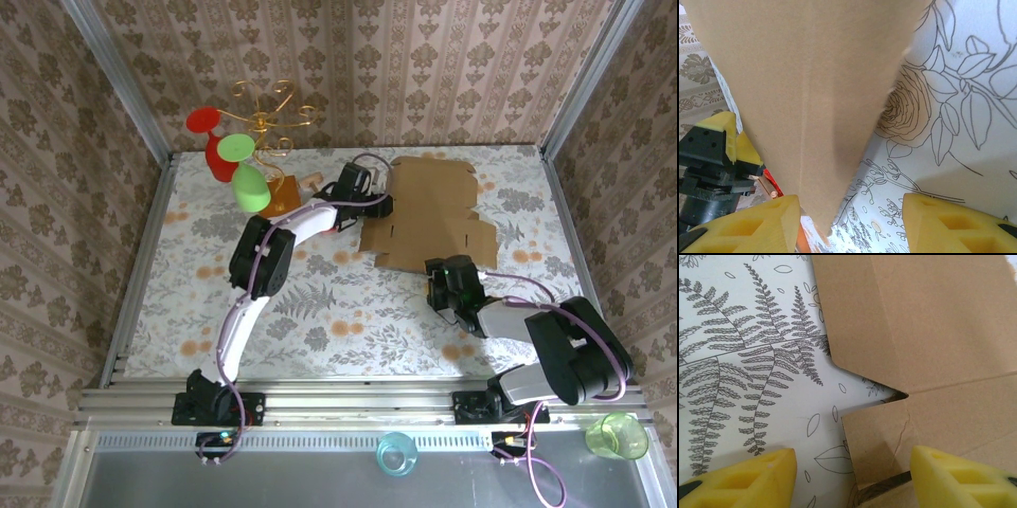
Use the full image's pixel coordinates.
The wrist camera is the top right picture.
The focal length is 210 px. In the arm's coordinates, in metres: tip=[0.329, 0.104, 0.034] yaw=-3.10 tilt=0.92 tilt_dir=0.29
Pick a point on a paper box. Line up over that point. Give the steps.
Paper box: pixel (811, 78)
Going straight down, the gripper lands at: (887, 179)
Gap right in the picture ~ -0.050 m
Gap up in the picture ~ 0.041 m
Picture right, in the arm's axes = (cos(yaw), sin(yaw)) = (cos(-3.10), sin(-3.10)) = (-0.999, -0.042)
Picture up, in the arm's axes = (-sin(yaw), cos(yaw)) = (0.042, -0.999)
Move = gap right * picture right + gap up * picture up = -0.050 * (-0.999, -0.042) + 0.041 * (0.042, -0.999) = (0.052, -0.039) m
New position = tip + move = (0.329, 0.104) + (0.052, -0.039) = (0.381, 0.065) m
Distance to move = sqrt(0.052**2 + (-0.039)**2) = 0.065 m
Lined up already (within 0.02 m)? 0.065 >= 0.02, so no
